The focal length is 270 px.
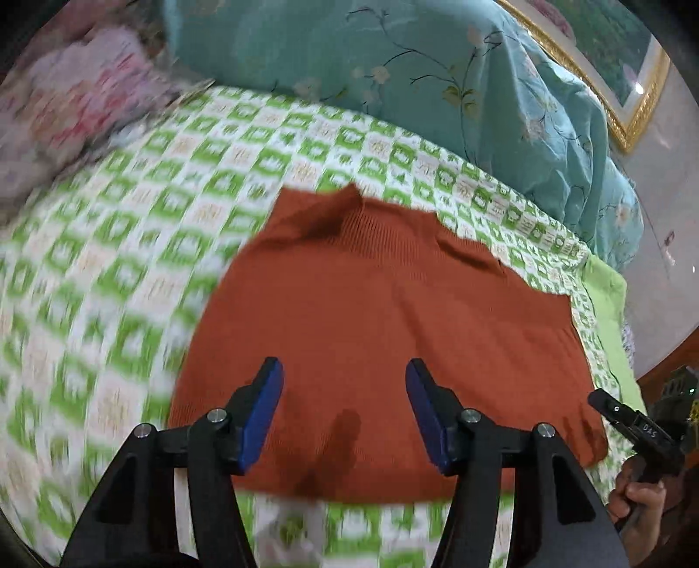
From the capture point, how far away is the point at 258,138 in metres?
0.287

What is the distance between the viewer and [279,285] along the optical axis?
0.190 metres

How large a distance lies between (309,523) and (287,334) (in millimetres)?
125

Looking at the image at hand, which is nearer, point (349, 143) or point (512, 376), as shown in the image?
point (512, 376)

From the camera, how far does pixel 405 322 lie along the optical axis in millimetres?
199

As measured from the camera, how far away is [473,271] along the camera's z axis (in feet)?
1.054

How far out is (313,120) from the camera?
0.324 meters

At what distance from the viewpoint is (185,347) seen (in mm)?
155

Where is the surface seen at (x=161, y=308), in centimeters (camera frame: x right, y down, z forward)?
(-13.1, 1.0, 16.1)

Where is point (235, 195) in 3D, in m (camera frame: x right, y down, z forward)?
(-0.113, -0.103, 0.250)

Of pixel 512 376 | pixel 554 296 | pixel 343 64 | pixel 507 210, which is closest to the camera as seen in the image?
pixel 512 376

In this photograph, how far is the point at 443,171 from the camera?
37.7 cm

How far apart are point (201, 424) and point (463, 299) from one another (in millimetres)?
236

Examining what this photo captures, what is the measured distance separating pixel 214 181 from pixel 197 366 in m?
0.203

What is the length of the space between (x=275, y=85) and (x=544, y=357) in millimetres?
551

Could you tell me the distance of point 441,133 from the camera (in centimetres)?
36.8

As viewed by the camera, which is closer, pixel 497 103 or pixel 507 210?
pixel 497 103

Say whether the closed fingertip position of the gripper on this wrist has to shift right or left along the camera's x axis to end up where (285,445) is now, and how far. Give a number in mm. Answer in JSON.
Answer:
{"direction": "left", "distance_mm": 34}

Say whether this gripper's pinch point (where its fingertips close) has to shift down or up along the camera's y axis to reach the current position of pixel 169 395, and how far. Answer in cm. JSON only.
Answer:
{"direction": "down", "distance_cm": 2.7}

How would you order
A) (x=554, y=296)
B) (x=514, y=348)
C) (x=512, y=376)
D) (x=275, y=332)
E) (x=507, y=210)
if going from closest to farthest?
1. (x=275, y=332)
2. (x=512, y=376)
3. (x=514, y=348)
4. (x=554, y=296)
5. (x=507, y=210)

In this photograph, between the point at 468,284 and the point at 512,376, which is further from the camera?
the point at 468,284

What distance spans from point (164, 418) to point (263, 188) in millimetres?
237

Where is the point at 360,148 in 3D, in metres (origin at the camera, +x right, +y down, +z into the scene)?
(0.023, -0.203, 0.337)

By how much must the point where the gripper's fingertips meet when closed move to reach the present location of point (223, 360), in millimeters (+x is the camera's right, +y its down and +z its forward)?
(-71, 4, 15)

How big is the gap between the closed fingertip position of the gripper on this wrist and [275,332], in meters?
0.059

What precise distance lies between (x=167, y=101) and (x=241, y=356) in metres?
0.390

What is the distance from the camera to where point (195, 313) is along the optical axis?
171 millimetres
